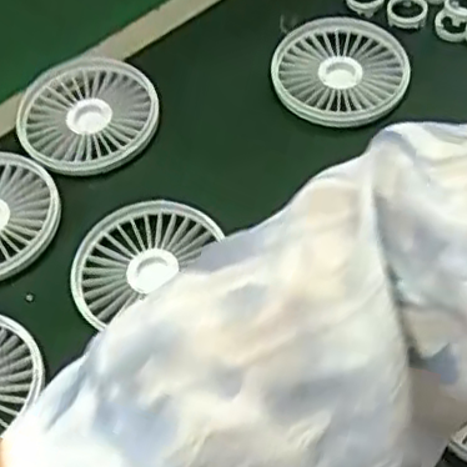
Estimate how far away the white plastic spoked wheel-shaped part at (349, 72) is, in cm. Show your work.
Endpoints: (269, 72), (411, 72)
Actual size ≈ 9.3 cm
Apparent size = 411 - 269 = 142 px
Focal length ≈ 770 px
Depth = focal length × actual size / apparent size = 770 × 9.3 / 142 = 50.4 cm
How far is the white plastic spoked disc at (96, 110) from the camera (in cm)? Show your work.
Endpoints: (16, 117), (160, 117)
Actual size ≈ 9.2 cm
Apparent size = 160 - 16 = 144 px
Depth = focal length × actual size / apparent size = 770 × 9.2 / 144 = 49.2 cm
